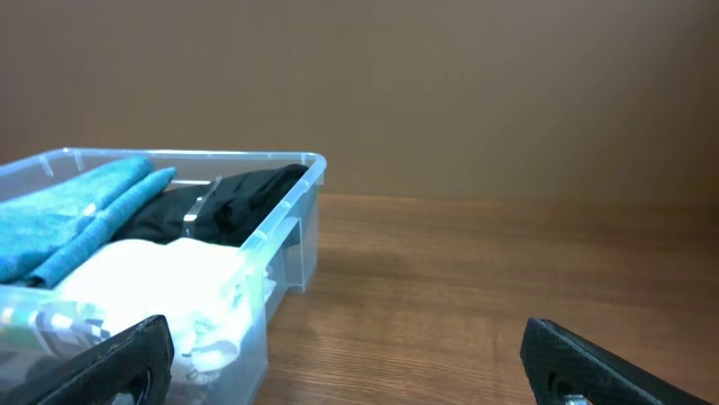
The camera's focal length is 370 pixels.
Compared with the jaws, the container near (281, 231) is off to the left.
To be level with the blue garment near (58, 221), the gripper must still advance 23.0 centimeters.
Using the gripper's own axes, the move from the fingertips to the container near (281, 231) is 6.1 centimeters to the left, 7.3 centimeters down and 18.5 centimeters forward.
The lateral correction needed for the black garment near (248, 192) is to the left.
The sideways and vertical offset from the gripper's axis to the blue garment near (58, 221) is 28.4 centimeters to the left and 8.8 centimeters down.
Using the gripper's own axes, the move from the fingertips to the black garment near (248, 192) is 10.8 centimeters to the left, 7.2 centimeters down and 26.0 centimeters forward.
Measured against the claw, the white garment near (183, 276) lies left.
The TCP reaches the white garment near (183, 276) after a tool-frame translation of 14.4 centimeters to the left, 11.0 centimeters down and 17.4 centimeters forward.
